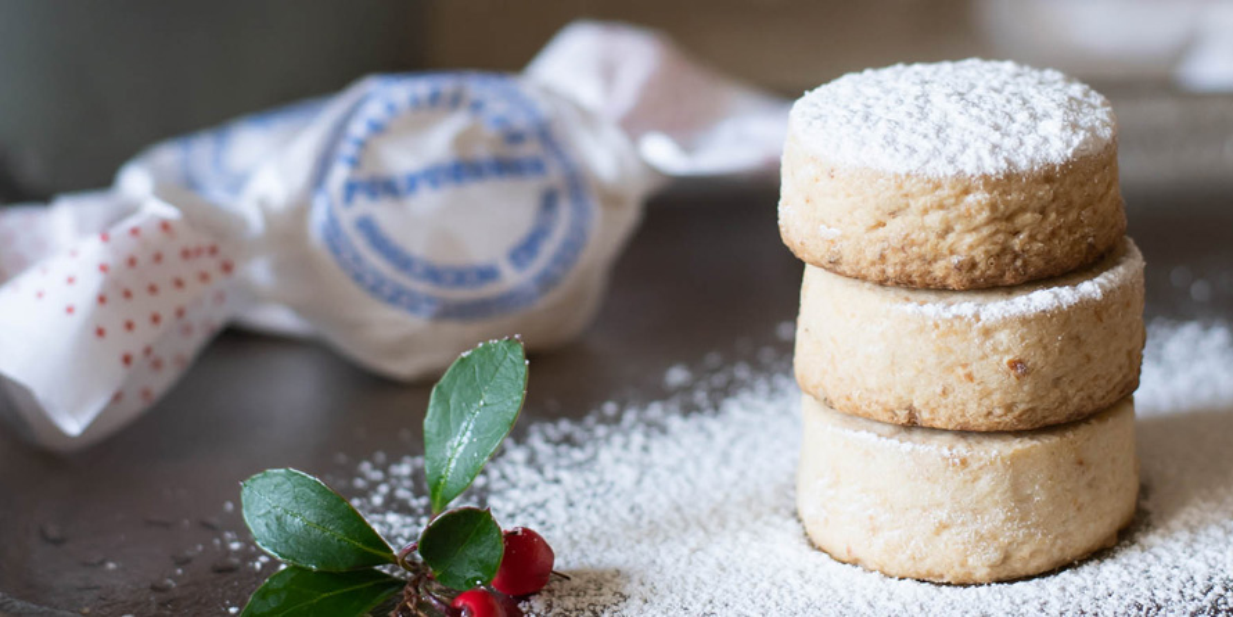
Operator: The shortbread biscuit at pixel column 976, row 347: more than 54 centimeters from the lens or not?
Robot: no
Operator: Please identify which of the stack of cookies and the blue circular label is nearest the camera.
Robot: the stack of cookies
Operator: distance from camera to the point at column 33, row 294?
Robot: approx. 31.0 centimeters
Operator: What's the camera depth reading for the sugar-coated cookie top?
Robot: approx. 26.3 centimeters
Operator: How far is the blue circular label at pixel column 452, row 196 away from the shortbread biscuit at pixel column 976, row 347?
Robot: approx. 11.8 centimeters
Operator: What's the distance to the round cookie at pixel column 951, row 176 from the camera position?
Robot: approx. 25.4 centimeters
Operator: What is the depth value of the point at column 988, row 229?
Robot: approx. 25.6 centimeters
